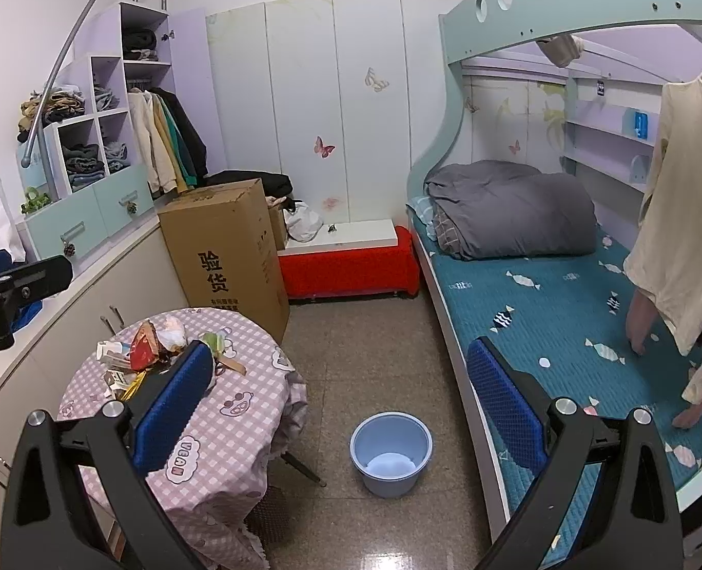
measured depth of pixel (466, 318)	108.5 cm
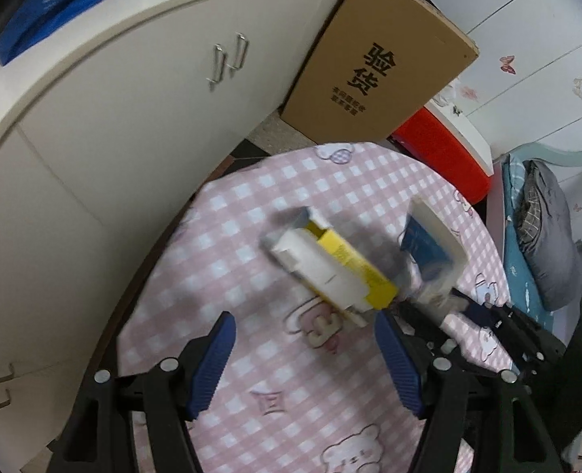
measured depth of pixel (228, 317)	11.1 cm
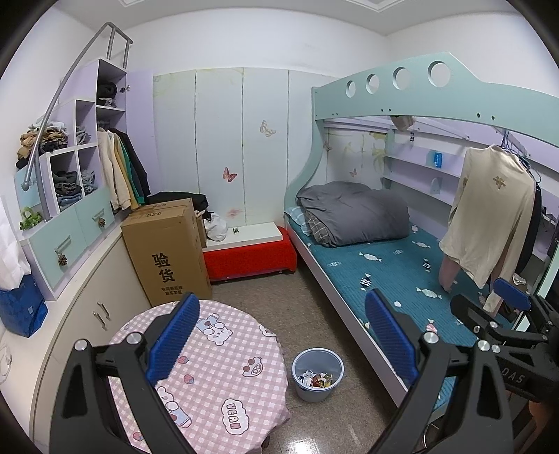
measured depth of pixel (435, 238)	160.1 cm
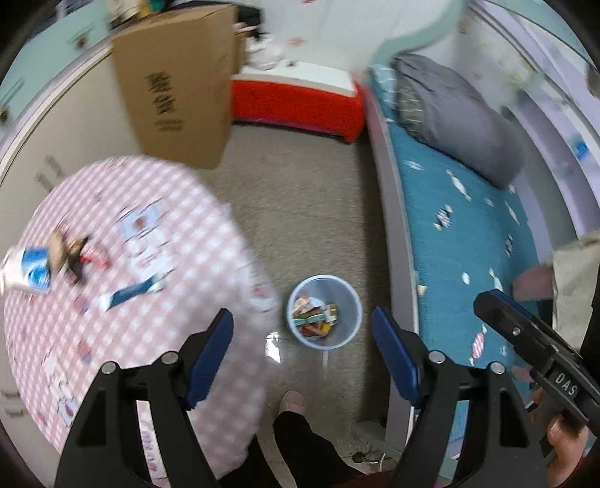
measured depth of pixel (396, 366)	8.2 cm
